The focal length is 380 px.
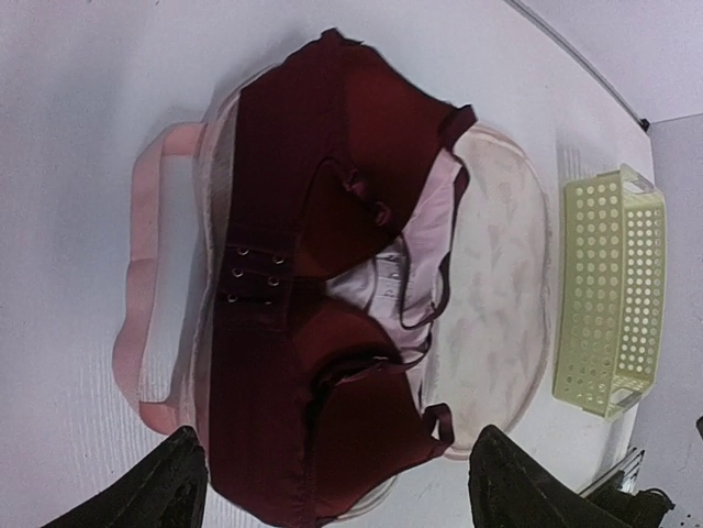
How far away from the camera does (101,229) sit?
19.0cm

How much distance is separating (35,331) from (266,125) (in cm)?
18.3

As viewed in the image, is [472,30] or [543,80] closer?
[472,30]

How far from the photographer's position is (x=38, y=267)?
0.171 meters

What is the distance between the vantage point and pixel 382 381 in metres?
0.229

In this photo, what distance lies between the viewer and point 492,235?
333mm

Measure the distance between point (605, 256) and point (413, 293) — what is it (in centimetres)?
27.0

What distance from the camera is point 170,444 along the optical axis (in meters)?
0.077

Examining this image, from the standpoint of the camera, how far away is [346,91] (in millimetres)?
198

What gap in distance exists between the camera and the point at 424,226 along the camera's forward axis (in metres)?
0.244

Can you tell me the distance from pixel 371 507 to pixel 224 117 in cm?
31.5

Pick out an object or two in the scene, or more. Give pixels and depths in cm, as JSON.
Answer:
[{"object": "pink loop handle", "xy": [144, 286], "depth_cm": 20.2}, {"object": "bra", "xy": [320, 352], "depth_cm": 20.2}]

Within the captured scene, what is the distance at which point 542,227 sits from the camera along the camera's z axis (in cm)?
37.2

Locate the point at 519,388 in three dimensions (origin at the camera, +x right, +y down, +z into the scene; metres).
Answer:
(0.190, 0.140, 0.357)

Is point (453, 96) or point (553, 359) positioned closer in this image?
point (453, 96)

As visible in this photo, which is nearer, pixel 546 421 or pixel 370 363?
pixel 370 363

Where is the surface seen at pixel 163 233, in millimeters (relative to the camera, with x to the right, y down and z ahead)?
(-107, -15, 208)

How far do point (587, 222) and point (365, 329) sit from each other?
317 mm
